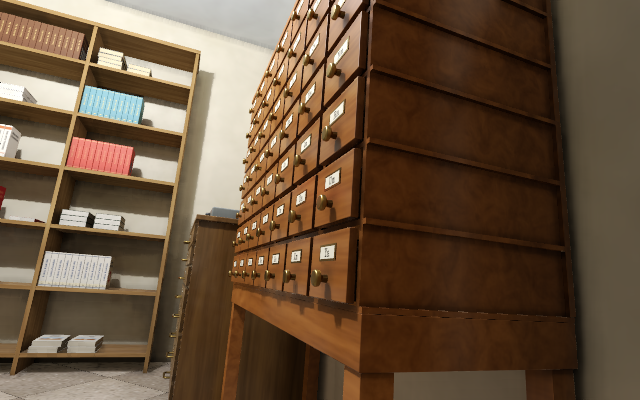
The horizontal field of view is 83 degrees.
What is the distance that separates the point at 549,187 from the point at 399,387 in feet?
2.323

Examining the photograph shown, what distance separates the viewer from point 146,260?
2691mm

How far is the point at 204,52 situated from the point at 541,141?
3094 mm

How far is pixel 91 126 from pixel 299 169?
8.066ft

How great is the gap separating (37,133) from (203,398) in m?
2.287

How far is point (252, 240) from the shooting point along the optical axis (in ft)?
3.877

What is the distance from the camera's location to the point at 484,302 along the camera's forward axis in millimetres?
550

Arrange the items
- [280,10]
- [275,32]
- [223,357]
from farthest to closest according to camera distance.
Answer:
[275,32]
[280,10]
[223,357]

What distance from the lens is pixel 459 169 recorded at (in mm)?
580

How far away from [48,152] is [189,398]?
2.131 m

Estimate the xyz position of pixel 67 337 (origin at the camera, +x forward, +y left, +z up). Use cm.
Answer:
(229.0, 160.4, -87.4)

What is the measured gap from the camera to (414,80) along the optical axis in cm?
56.9

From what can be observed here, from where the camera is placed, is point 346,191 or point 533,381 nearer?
point 346,191

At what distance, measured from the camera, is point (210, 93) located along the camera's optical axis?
310.2cm

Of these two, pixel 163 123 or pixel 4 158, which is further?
pixel 163 123

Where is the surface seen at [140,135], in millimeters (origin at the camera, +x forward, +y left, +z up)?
(2698, 1344, 483)

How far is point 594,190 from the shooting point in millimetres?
618

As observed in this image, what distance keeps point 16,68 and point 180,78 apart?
1.110 metres

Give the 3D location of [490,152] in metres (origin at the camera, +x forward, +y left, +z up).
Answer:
(0.612, -0.290, 0.081)

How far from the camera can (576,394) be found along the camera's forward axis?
1.959ft

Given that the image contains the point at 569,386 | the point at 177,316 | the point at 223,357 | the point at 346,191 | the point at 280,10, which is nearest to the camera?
the point at 346,191

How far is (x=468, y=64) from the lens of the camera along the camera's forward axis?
632 millimetres

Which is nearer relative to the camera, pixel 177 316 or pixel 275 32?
pixel 177 316
